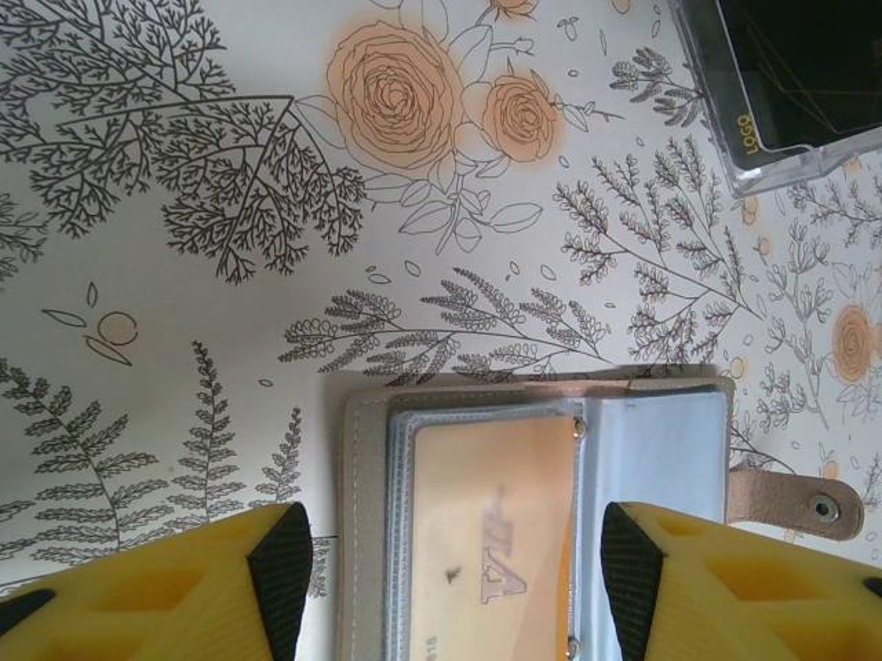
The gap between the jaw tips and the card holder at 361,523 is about 5 centimeters.
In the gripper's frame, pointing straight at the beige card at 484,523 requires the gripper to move down.
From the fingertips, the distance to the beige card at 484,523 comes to 6 centimeters.
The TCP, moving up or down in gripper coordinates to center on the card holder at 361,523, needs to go 3 centimeters down.
